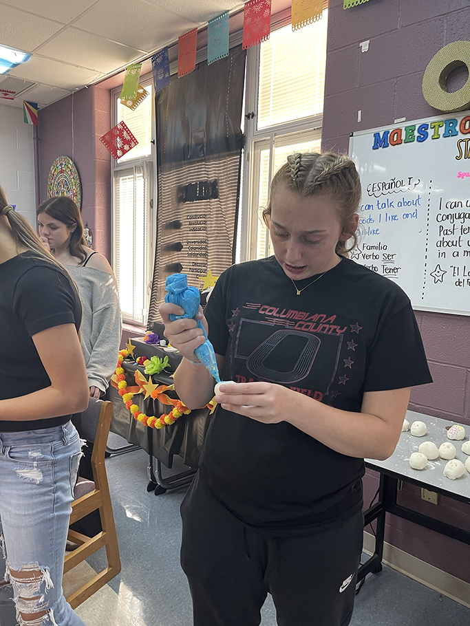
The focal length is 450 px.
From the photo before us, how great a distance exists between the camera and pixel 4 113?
4797 mm

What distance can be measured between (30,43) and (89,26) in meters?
0.61

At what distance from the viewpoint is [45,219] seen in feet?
6.93

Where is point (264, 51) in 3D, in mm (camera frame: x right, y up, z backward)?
(191, 1688, -2887)

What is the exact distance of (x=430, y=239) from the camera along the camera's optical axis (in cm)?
188

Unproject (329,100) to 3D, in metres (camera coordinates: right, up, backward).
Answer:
(0.46, 1.03, -2.17)

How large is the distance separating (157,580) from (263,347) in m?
1.48

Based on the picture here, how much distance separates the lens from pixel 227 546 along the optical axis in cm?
93

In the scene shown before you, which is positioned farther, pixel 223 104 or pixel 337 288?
pixel 223 104

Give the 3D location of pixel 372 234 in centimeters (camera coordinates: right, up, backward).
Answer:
(64, 37, -207)

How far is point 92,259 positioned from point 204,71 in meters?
1.71

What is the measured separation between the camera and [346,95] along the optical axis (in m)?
2.10

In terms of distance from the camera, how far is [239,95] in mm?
2889

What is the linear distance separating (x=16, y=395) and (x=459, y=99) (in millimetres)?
1814

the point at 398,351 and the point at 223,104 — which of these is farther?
the point at 223,104

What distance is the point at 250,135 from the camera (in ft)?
9.80

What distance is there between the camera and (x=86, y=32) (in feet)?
10.2

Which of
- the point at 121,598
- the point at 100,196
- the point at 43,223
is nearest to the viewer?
the point at 121,598

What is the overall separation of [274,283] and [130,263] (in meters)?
3.49

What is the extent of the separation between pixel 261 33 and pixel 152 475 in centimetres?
261

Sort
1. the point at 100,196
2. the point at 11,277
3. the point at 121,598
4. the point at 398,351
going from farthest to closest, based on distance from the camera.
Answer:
the point at 100,196 > the point at 121,598 > the point at 11,277 > the point at 398,351

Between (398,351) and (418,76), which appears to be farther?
(418,76)

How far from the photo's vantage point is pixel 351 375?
0.85m
